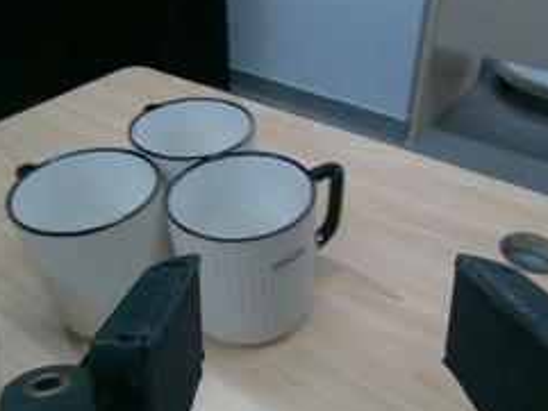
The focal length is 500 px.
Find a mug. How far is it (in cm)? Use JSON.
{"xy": [242, 200], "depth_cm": 32.3}
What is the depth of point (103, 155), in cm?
31.8
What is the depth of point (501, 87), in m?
1.914
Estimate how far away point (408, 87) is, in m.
1.549
